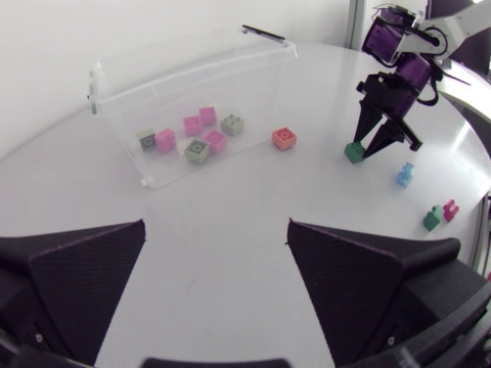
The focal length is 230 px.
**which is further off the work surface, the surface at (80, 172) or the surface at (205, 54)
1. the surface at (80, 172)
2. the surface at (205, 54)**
2

